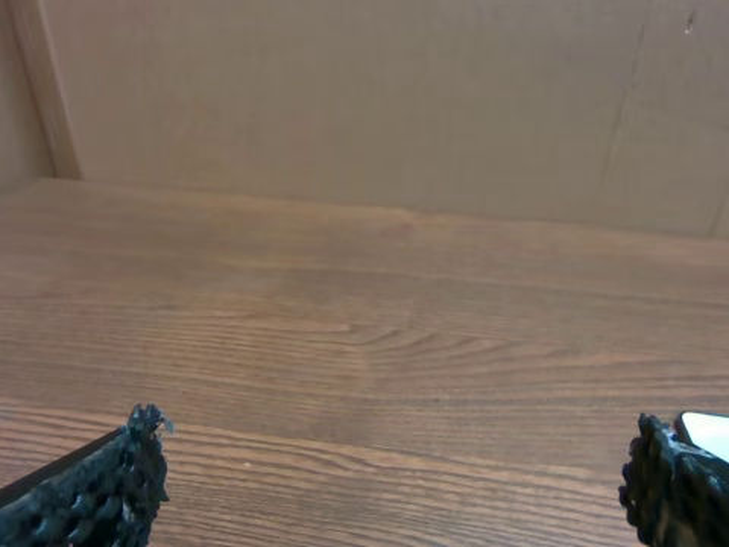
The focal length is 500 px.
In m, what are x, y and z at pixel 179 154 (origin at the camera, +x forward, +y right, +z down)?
(0.648, -0.234, -0.152)

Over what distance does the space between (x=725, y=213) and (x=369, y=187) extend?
43.3cm

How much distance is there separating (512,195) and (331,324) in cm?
31.0

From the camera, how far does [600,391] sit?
34.3cm

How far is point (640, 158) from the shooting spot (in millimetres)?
548

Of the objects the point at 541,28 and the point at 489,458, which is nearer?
the point at 489,458

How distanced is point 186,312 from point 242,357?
0.083 metres

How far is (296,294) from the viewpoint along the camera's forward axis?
1.479 ft

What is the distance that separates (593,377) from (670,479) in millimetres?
305

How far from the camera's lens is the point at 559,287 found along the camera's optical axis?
1.522 feet

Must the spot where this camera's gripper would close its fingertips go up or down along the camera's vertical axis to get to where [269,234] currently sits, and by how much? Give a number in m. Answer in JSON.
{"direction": "up", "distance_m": 0.077}

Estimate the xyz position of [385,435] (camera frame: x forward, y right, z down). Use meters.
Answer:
(0.311, 0.013, 0.102)

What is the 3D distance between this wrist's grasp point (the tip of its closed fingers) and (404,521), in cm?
19.3

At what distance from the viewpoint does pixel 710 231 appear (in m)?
0.571

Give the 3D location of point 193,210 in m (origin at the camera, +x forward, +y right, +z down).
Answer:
(0.610, -0.204, -0.076)

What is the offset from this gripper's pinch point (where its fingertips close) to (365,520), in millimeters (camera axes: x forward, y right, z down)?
(167, -6, 97)

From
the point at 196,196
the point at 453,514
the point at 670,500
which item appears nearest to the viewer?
the point at 670,500

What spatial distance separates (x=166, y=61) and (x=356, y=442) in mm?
509

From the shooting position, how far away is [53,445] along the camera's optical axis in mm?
307

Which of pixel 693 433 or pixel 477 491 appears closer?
pixel 477 491

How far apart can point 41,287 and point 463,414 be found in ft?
1.267

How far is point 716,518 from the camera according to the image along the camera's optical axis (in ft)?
0.219

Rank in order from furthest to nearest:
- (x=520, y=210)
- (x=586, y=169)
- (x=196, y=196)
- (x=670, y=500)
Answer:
(x=196, y=196), (x=520, y=210), (x=586, y=169), (x=670, y=500)

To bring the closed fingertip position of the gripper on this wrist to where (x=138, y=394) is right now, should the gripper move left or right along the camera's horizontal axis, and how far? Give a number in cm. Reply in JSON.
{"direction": "left", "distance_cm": 15.8}

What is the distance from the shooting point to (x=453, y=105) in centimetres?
55.8

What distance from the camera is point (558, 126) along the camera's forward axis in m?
0.548

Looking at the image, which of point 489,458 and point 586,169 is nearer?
point 489,458
